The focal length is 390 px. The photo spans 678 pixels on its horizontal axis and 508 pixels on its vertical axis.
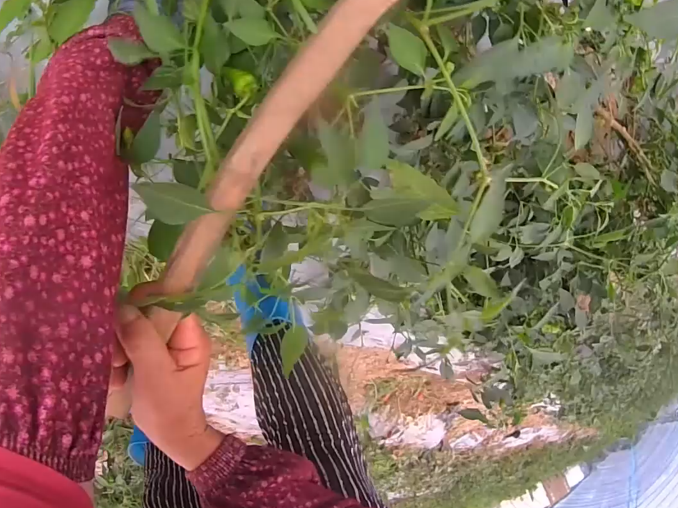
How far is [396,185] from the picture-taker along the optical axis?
26.7 cm

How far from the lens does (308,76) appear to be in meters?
0.196

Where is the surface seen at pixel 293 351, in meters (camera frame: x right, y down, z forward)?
(-0.043, 0.093, 0.362)

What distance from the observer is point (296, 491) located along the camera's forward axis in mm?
265

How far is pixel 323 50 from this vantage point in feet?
0.626

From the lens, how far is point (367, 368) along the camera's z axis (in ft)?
3.744

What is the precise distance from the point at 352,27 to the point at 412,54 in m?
0.038

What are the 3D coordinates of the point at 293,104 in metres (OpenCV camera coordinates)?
(-0.025, -0.081, 0.202)

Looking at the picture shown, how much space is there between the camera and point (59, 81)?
17.1cm

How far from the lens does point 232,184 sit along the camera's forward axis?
0.209m

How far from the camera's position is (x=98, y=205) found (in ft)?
0.591

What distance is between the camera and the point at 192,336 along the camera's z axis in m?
0.246

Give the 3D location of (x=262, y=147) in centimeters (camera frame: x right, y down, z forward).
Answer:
(-4.2, -5.8, 20.7)
